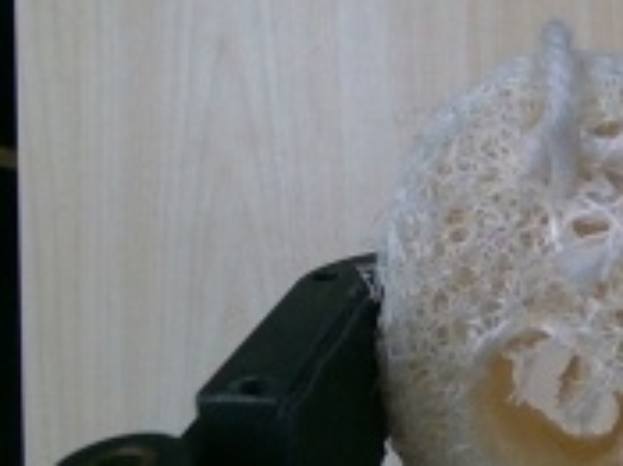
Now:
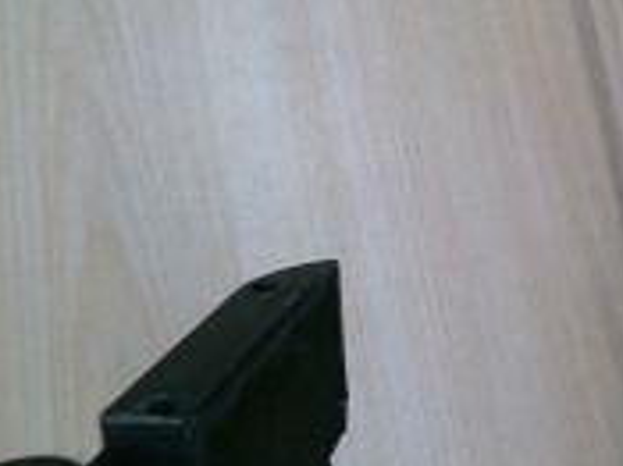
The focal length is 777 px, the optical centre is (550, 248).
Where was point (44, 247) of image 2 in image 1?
[185, 263]
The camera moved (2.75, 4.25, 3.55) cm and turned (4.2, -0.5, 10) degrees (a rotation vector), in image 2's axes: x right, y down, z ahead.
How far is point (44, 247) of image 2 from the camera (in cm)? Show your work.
Same point in image 1: (185, 263)
Lens distortion: small
Without the rotation = (185, 263) rotated by (-4.2, 0.5, -10) degrees = (204, 383)
Parallax in x = 204 - 44 = 160 px
Pixels from centre = 204 - 550 = -346 px
Depth = (focal length * move right - pixels from centre * move ahead) / parallax = (777 * 2.75 - (-346) * 3.55) / 160 = (2136.75 - (-1228.3)) / 160 = 3365.05 / 160 = 21.0 cm
